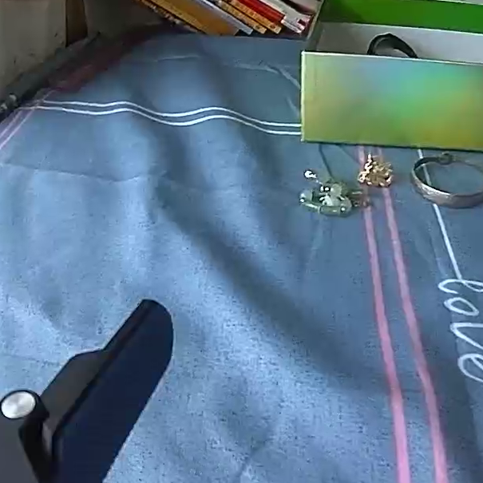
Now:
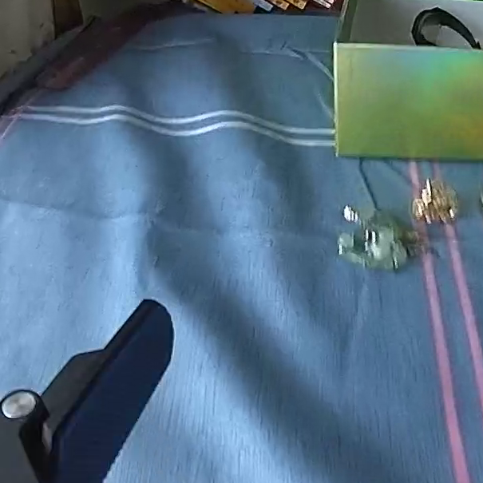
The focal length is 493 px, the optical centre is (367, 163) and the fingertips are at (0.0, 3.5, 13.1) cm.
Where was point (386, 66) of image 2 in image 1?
[344, 71]
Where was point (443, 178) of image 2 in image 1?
[383, 156]
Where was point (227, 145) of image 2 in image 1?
[216, 132]
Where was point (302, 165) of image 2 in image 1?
[275, 146]
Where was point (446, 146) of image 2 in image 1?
[388, 135]
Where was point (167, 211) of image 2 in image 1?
[170, 174]
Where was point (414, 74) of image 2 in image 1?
[366, 77]
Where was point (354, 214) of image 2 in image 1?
[312, 175]
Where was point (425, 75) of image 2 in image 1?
[375, 78]
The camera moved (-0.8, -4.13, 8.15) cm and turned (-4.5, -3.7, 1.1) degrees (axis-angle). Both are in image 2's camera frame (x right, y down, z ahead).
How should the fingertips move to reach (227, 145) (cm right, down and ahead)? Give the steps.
In image 1: (216, 132)
Lens distortion: small
With the camera's turn undone = (216, 132) rotated by (4.5, 3.7, -1.1) degrees = (248, 96)
Parallax in y = 96 - 145 = -49 px
Pixels from centre = 96 - 163 = -67 px
Depth = (focal length × move down - pixels from centre × move ahead) / parallax = (493 × (-4.13) - (-67) × 8.15) / (-49) = (-2036.09 - (-546.05)) / (-49) = -1490.04 / (-49) = 30.4 cm
Right of the camera ≈ -8.9 cm
Down from the camera ≈ -1.1 cm
From the fingertips = (right, down, depth) - fingertips = (-8.9, -1.1, 30.4) - (0.0, 3.5, 13.1) = (-8.9, -4.6, 17.3) cm
Between the fingers? no
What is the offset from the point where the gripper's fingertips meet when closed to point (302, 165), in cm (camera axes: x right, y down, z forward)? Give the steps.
In image 1: (275, 146)
Lens distortion: small
With the camera's turn undone = (275, 146) rotated by (4.5, 3.7, -1.1) degrees = (307, 109)
Parallax in y = 109 - 165 = -56 px
Pixels from centre = 109 - 163 = -54 px
Depth = (focal length × move down - pixels from centre × move ahead) / parallax = (493 × (-4.13) - (-54) × 8.15) / (-56) = (-2036.09 - (-440.1)) / (-56) = -1595.99 / (-56) = 28.5 cm
Right of the camera = (x - centre x) × depth / focal length = (302 - 367) × 28.5 / 493 = -3.8 cm
Down from the camera = (y - centre y) × depth / focal length = (165 - 163) × 28.5 / 493 = 0.1 cm
From the fingertips = (right, down, depth) - fingertips = (-3.8, 0.1, 28.5) - (0.0, 3.5, 13.1) = (-3.8, -3.4, 15.4) cm
Between the fingers? no
